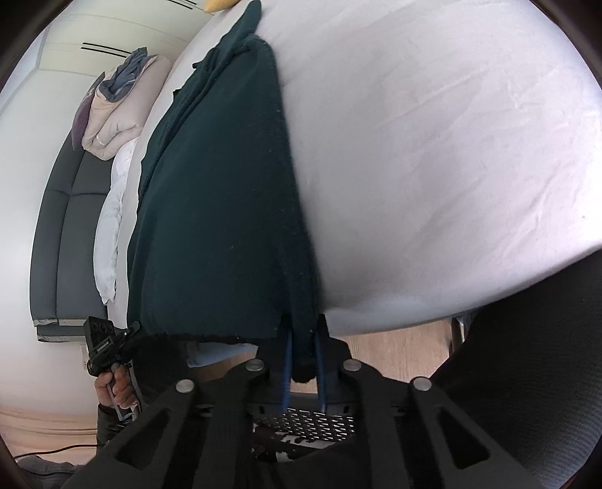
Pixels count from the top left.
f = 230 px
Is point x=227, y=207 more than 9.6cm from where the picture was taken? Yes
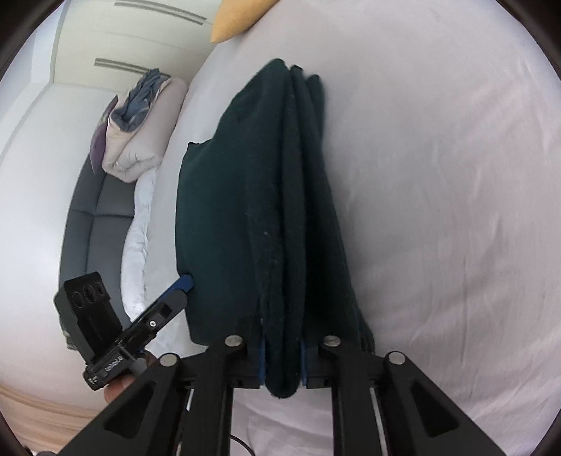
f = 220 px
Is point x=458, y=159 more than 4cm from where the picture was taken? Yes
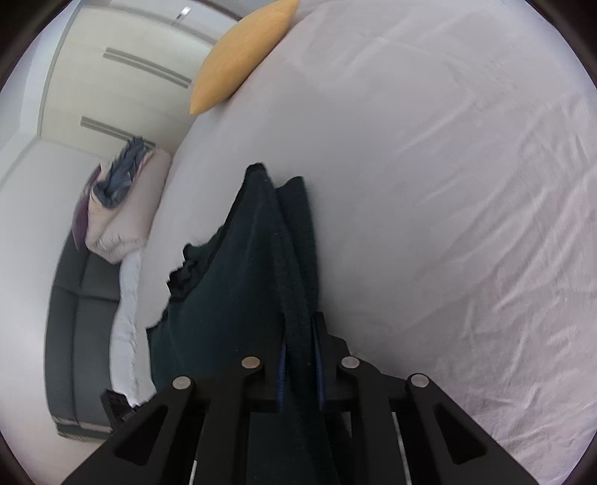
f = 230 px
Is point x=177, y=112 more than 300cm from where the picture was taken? No
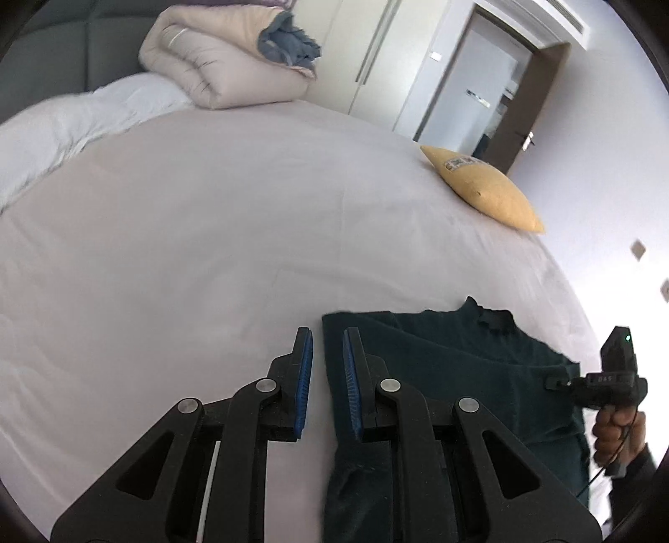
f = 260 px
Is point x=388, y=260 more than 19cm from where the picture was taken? Yes
